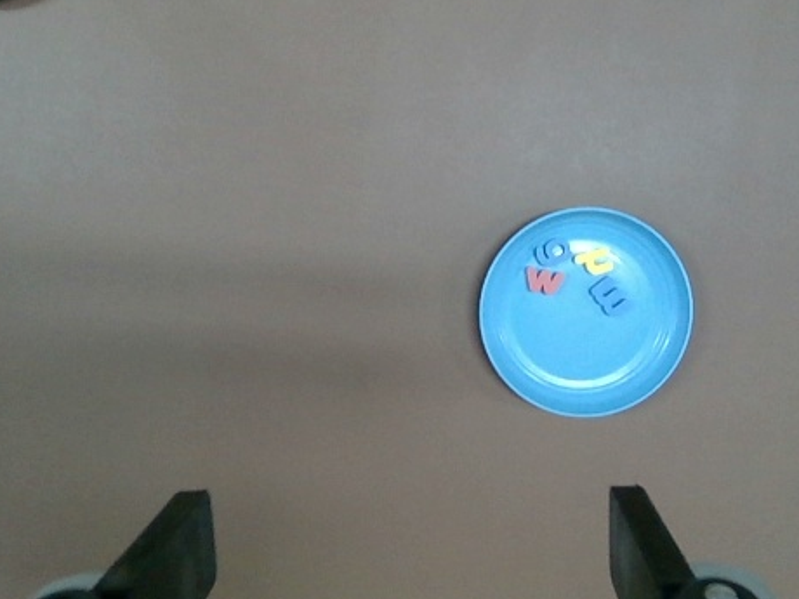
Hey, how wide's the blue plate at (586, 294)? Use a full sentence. Side to side, the width of the blue plate at (586, 294) is about 195 mm.
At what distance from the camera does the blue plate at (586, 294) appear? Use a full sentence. The z-distance from the camera to the blue plate at (586, 294) is 635 mm.
